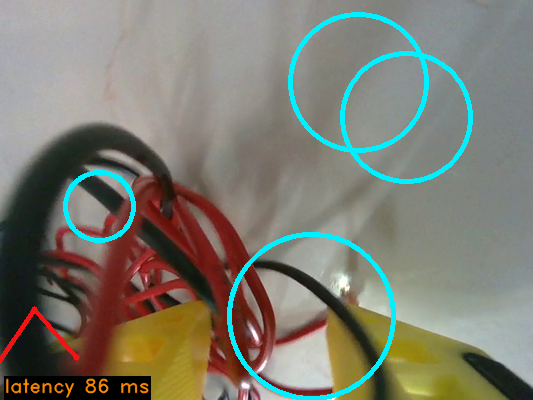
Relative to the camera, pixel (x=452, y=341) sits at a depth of 6.8 centimeters.
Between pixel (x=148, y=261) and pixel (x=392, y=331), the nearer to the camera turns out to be pixel (x=392, y=331).
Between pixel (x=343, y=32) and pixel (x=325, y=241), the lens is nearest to pixel (x=343, y=32).
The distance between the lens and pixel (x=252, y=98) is 8.1 centimeters.
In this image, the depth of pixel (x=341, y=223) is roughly 8.8 centimeters.
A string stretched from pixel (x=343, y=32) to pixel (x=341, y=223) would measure 4.6 centimeters.
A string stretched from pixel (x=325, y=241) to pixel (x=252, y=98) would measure 4.4 centimeters.
